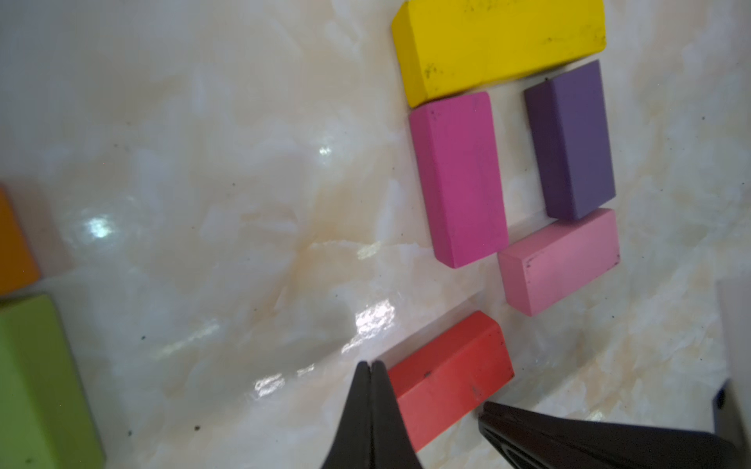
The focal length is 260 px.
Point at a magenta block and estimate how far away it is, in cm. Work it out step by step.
Position in the image: (459, 179)
Endpoints: (447, 98), (476, 260)
Size in pixels = √((476 − 447)² + (260 − 98)²) = 165 px
Actual size ≈ 5.9 cm
Depth = focal length × actual size ÷ size in pixels = 260 × 5.9 ÷ 165 = 9.3 cm
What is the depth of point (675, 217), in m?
0.167
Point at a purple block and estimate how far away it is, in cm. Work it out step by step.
Position in the image: (569, 142)
Endpoints: (560, 75), (586, 215)
Size in pixels = √((586 − 560)² + (215 − 75)²) = 142 px
Actual size ≈ 6.0 cm
Depth = focal length × actual size ÷ size in pixels = 260 × 6.0 ÷ 142 = 11.0 cm
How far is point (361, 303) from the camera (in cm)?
11.0
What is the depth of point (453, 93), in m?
0.096
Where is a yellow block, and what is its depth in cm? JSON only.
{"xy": [499, 44], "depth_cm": 9.6}
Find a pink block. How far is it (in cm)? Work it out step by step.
Position in the image: (558, 264)
Endpoints: (504, 289), (617, 230)
Size in pixels = √((617 − 504)² + (289 − 230)²) = 127 px
Actual size ≈ 6.2 cm
Depth = focal length × actual size ÷ size in pixels = 260 × 6.2 ÷ 127 = 12.7 cm
